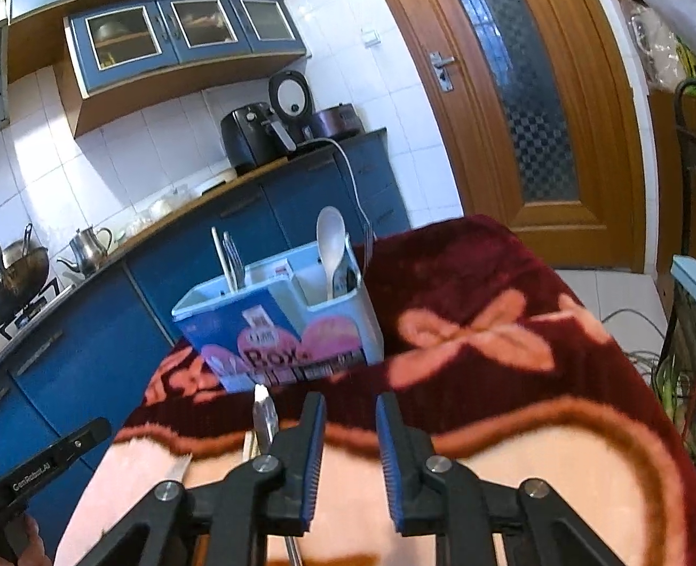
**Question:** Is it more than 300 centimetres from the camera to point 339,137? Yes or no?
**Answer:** No

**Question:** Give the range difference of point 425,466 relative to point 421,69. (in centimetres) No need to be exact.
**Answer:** -107 centimetres

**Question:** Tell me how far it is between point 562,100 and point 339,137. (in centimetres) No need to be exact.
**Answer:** 95 centimetres

